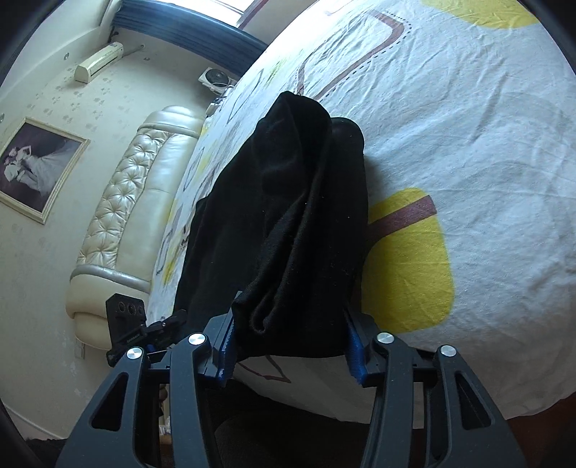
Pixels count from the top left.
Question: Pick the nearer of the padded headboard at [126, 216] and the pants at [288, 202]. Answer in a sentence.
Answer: Looking at the padded headboard at [126, 216] and the pants at [288, 202], what sits nearer the lens is the pants.

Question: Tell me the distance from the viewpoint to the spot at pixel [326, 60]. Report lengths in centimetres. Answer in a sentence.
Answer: The camera sees the spot at pixel [326, 60] at a depth of 27.0 centimetres.

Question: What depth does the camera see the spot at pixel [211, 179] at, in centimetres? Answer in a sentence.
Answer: Looking through the camera, the spot at pixel [211, 179] is about 58.0 centimetres away.

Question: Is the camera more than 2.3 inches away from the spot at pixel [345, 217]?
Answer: Yep

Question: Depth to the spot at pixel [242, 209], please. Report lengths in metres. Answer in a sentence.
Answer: Looking through the camera, the spot at pixel [242, 209] is about 0.180 metres away.

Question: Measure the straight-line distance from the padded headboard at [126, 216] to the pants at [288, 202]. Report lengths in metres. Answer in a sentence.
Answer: The vector from the padded headboard at [126, 216] to the pants at [288, 202] has a length of 1.370 metres.

